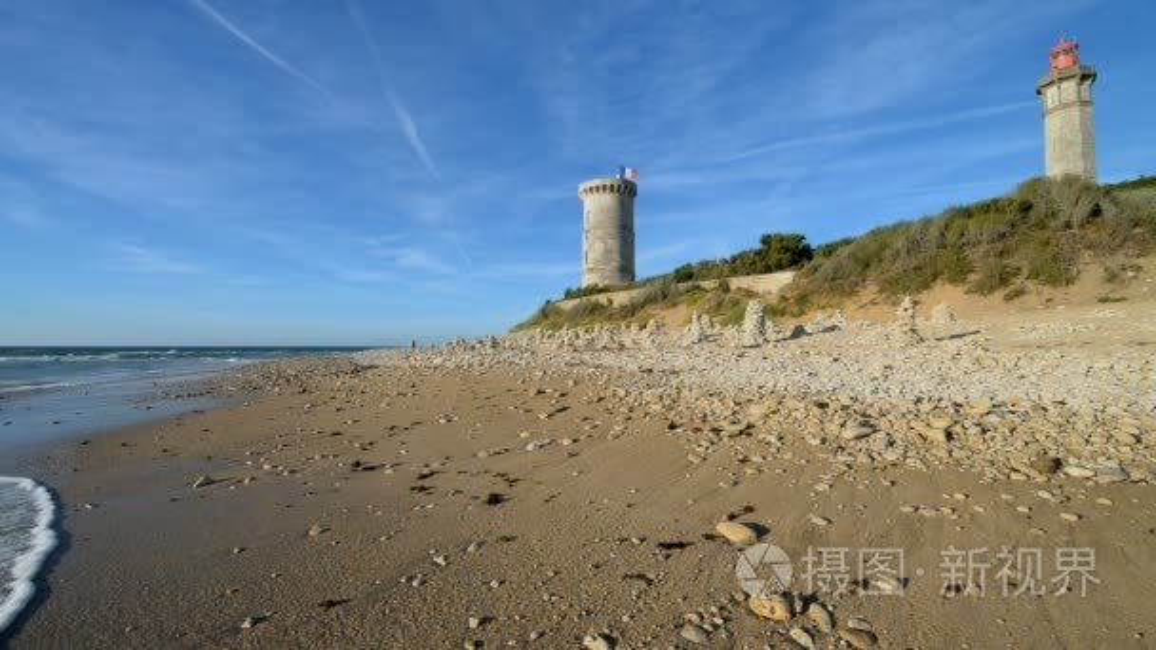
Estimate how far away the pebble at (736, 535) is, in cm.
358.7
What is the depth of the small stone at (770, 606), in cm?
273.0
